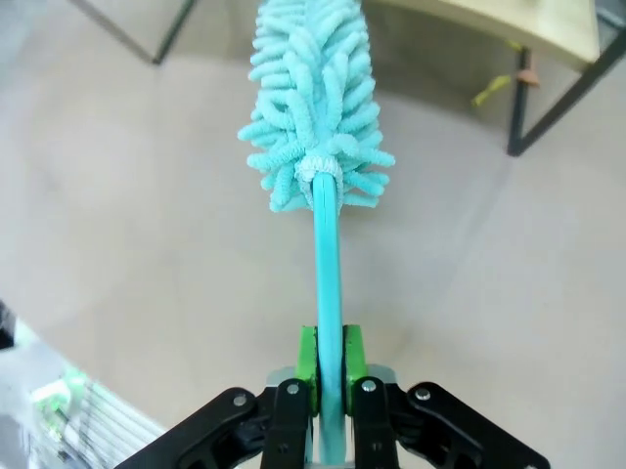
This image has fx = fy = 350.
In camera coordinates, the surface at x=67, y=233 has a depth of 372 mm.
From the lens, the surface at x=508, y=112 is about 288 mm away.
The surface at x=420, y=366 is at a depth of 294 mm.
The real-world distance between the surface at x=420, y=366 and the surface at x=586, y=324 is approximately 178 mm.
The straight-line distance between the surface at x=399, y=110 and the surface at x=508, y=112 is 109 mm.
